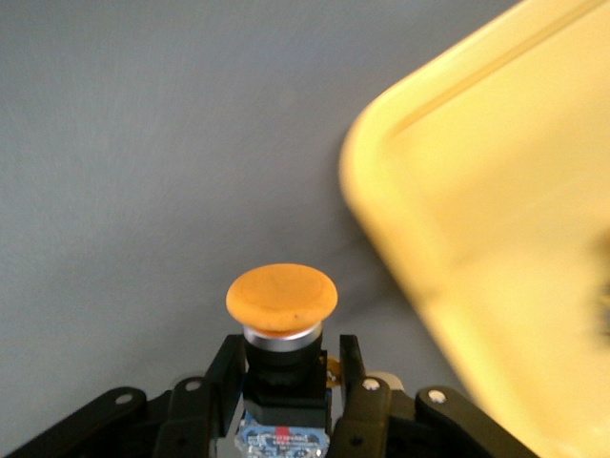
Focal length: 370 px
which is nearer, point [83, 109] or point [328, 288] The nearer one is point [328, 288].
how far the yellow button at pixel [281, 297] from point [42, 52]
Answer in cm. Close to 16.7cm.
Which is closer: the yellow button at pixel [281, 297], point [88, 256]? The yellow button at pixel [281, 297], by the look of it.
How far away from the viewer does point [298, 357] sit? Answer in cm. Point [298, 357] sits about 13.1cm away.
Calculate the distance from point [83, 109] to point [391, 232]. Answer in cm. 16.6cm
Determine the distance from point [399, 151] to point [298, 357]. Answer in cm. Estimated: 11.5cm.
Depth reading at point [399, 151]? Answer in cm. Roughly 18.9cm from the viewpoint.
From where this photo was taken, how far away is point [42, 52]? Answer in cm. Point [42, 52] sits about 17.5cm away.
